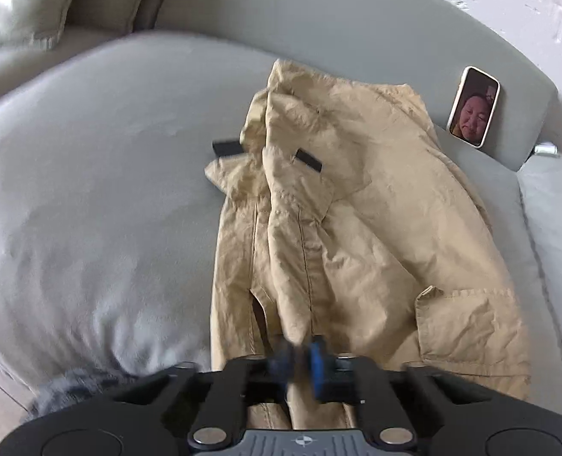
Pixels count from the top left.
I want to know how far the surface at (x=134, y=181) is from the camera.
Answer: 25.4 cm.
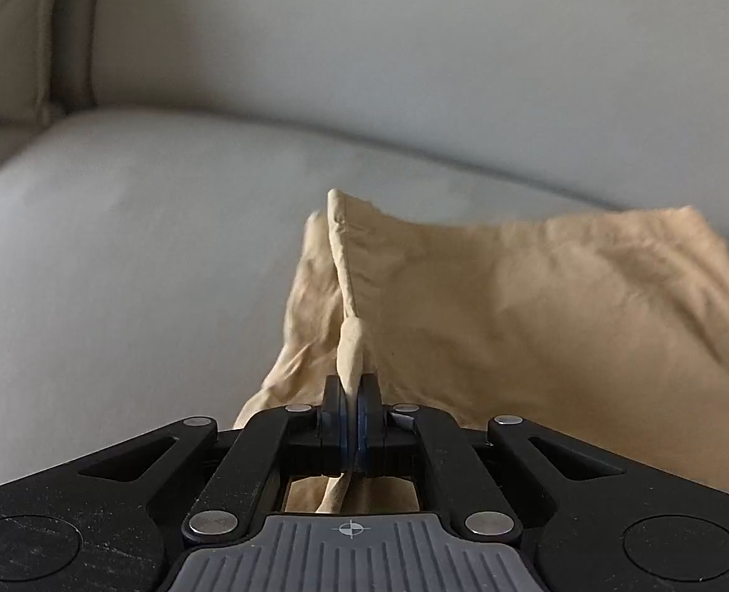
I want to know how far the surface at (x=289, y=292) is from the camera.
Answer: 20.8 cm.
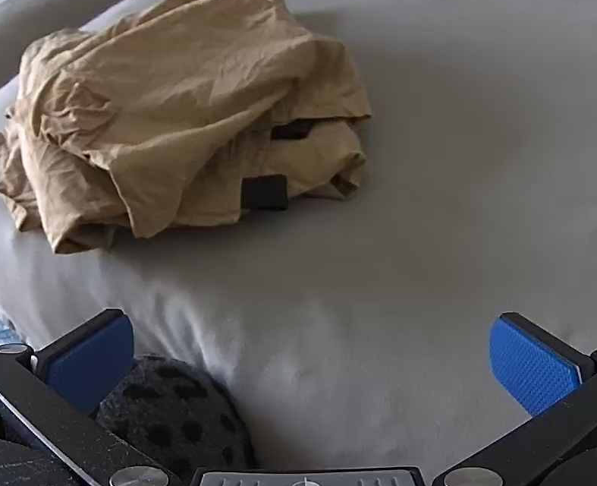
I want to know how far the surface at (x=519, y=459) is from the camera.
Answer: 6.5 cm.
